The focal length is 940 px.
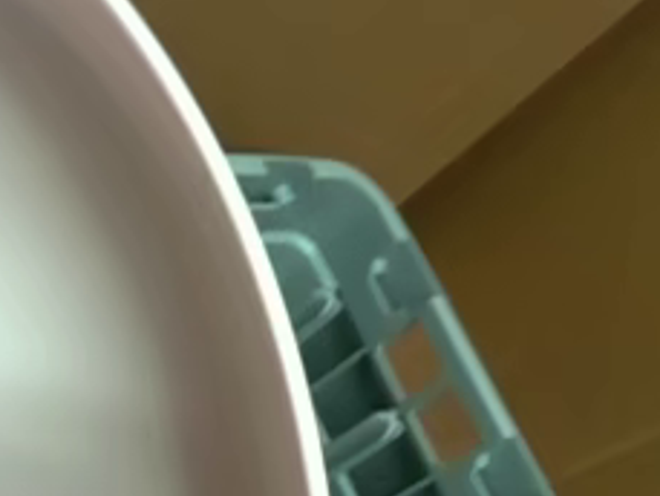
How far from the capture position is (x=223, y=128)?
1.294 ft

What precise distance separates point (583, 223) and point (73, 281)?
0.439 meters

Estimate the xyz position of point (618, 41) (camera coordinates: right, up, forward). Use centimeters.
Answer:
(14.8, 10.5, 48.7)

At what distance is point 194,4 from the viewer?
1.059 ft

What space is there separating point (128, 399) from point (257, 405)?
1.8 centimetres

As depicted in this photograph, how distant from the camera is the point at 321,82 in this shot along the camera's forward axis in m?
0.393

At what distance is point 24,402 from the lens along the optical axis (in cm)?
11.2

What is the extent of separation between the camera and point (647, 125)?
1.597 ft

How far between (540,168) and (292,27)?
0.218m

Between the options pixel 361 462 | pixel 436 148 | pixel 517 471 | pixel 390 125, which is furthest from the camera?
pixel 436 148

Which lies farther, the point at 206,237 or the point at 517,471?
the point at 517,471

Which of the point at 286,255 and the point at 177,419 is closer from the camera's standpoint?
the point at 177,419

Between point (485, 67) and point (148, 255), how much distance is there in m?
0.352

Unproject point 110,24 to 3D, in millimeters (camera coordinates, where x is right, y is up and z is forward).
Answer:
(-22, 22, 94)

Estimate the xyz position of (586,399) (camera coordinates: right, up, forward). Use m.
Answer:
(0.143, -0.085, 0.520)

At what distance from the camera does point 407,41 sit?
394 mm

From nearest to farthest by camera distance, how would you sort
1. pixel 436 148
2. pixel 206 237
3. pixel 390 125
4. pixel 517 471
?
pixel 206 237 < pixel 517 471 < pixel 390 125 < pixel 436 148

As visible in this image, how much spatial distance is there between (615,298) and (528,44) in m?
0.154

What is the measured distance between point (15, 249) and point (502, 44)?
34.7cm

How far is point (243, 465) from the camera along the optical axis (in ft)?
0.340

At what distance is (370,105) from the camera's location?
42.4 centimetres

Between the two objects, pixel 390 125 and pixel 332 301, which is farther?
pixel 390 125

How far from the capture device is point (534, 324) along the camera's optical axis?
0.538 m
